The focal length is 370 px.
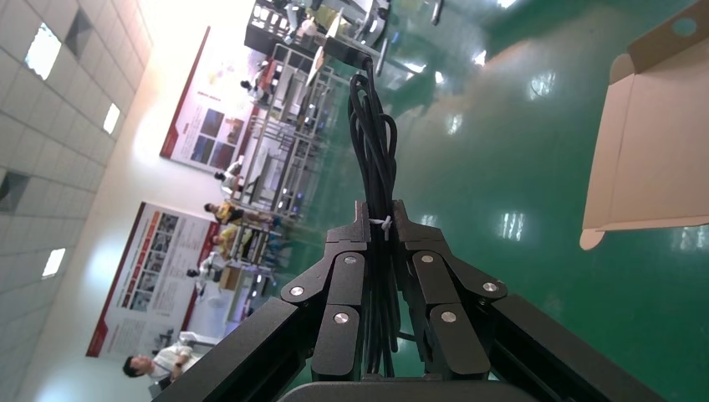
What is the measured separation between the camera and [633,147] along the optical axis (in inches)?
18.90

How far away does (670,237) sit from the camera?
444mm

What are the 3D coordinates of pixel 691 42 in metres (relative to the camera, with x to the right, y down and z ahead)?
(0.403, -0.196, 0.434)

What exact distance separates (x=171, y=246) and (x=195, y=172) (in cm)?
107.9

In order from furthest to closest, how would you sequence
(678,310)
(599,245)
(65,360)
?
(65,360) > (599,245) > (678,310)

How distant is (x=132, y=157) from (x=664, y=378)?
5762mm

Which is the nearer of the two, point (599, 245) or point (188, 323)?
point (599, 245)

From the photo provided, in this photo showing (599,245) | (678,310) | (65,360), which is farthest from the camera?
(65,360)

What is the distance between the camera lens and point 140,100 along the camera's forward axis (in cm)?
505.0

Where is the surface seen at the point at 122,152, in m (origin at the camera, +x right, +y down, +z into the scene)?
(-3.188, -0.733, 4.937)

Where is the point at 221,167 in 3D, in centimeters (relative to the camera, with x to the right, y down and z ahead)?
(-196.6, -56.4, 531.2)

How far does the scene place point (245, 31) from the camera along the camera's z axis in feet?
17.301

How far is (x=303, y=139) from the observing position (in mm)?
5111

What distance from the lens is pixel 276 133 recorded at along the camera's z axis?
5181 millimetres

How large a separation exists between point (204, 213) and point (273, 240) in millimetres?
1062

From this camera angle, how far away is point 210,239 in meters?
5.152

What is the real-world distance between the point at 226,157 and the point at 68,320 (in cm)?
290.6

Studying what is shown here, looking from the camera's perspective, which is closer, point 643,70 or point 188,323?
point 643,70

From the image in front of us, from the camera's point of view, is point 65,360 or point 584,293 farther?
point 65,360

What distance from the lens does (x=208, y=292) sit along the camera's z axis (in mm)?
4995

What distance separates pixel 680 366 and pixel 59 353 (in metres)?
6.093

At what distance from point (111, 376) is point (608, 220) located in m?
5.922

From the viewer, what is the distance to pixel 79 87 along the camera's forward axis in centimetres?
388.9
